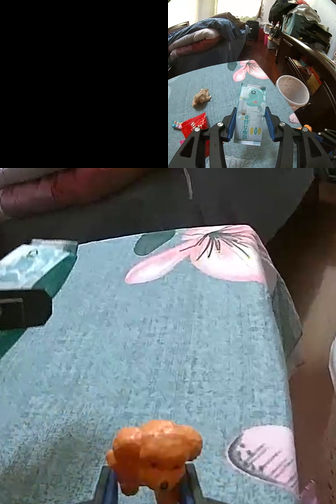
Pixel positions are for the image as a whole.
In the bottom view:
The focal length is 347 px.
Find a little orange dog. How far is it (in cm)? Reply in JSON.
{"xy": [154, 456], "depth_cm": 9.9}
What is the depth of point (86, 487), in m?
0.177
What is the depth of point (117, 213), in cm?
60.5
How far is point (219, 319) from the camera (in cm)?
25.4
